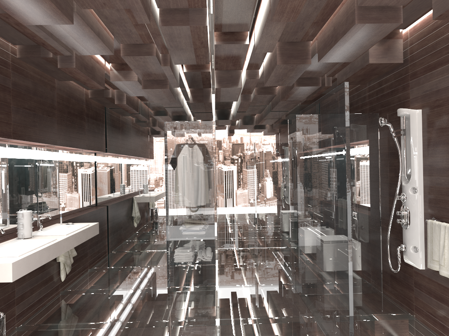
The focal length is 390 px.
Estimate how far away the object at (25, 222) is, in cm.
360.4
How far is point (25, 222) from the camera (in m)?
3.54
